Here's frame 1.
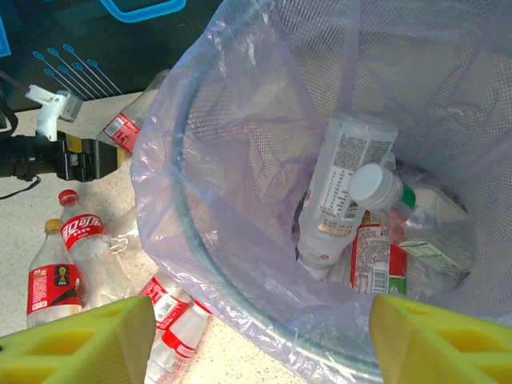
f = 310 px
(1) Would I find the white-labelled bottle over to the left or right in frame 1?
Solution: left
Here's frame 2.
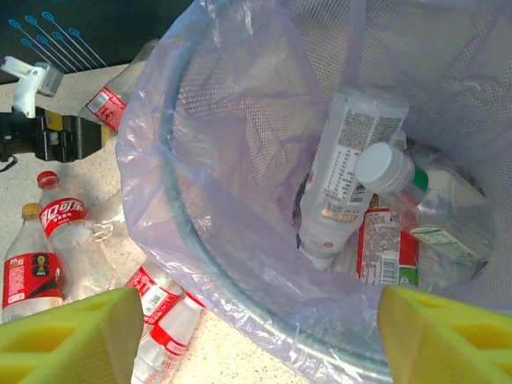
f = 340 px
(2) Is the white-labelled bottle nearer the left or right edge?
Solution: left
